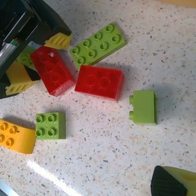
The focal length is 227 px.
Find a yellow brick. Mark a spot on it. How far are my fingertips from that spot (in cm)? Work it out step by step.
Where the fingertips would meet: at (68, 177), depth: about 9.3 cm
Yellow brick: at (14, 136), depth: about 28.7 cm
Forward = object depth - fingertip depth = 28.7 - 9.3 = 19.4 cm
Right of the fingertips: about -6.5 cm
Down from the fingertips: about 1.9 cm
Total distance = sqrt(forward^2 + right^2 + down^2) = sqrt(19.4^2 + (-6.5)^2 + 1.9^2) = 20.5 cm
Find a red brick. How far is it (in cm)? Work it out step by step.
Position in the image: (99, 82)
Edges: (78, 76), (122, 86)
Apparent size = sqrt((122 - 78)^2 + (86 - 76)^2) = 45 px
Actual size: about 5.1 cm
Distance = focal length * actual size / apparent size = 227 * 5.1 / 45 = 25.7 cm
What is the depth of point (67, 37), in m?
0.242
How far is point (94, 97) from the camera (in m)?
0.271
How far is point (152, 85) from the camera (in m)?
0.245
